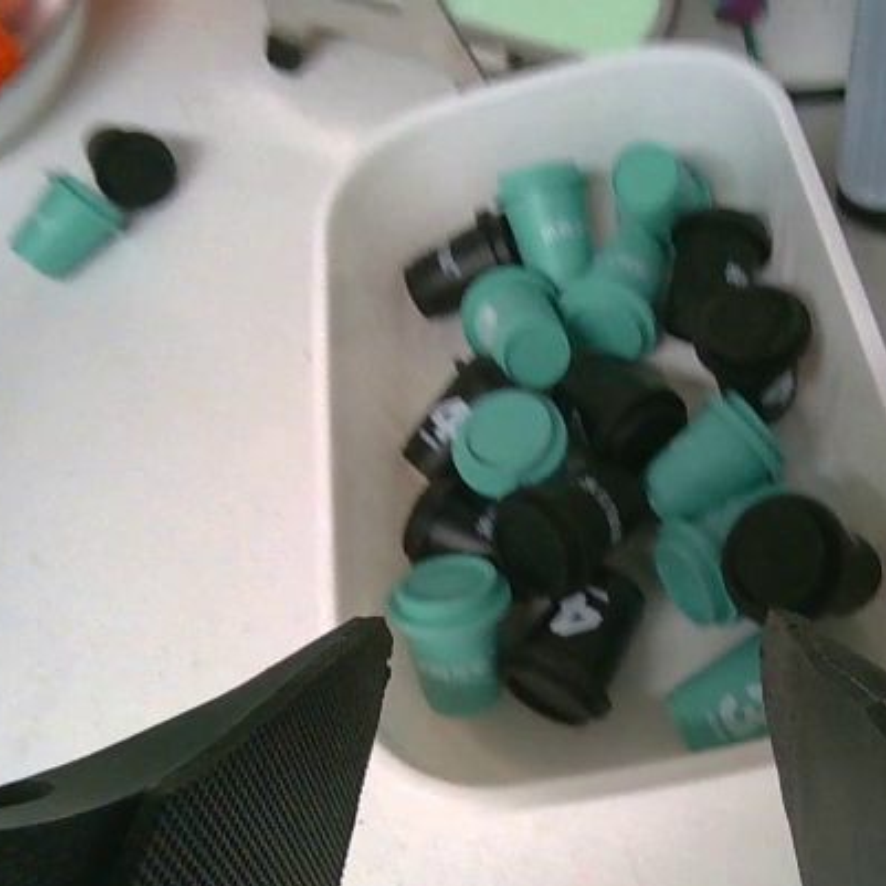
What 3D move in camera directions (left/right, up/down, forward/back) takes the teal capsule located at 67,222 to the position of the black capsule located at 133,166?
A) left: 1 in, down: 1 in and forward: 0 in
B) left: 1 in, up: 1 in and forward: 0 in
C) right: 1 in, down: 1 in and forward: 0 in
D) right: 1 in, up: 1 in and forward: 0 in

D)

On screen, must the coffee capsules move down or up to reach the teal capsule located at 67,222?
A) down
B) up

B)

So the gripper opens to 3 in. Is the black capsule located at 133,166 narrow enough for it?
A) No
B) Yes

B)

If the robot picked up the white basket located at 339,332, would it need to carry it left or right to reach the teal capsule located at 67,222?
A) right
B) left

B)

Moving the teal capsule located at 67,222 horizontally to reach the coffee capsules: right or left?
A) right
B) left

A)

